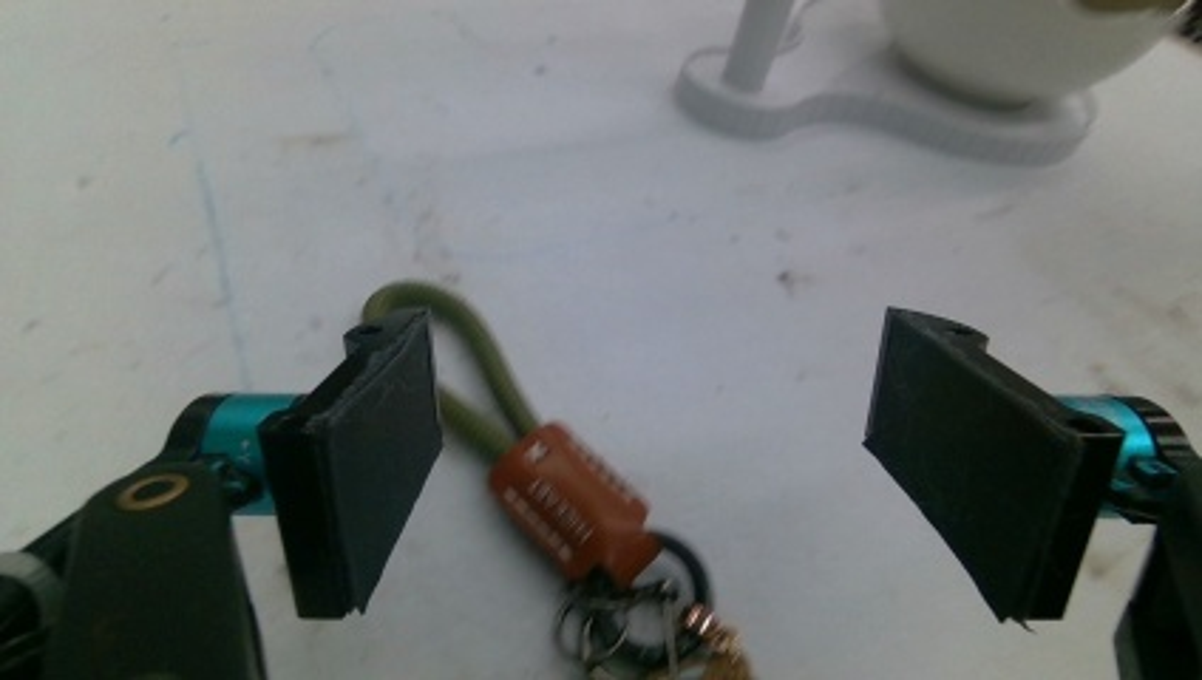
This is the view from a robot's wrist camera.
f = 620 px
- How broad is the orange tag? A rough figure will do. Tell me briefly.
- I'd say 23 mm.
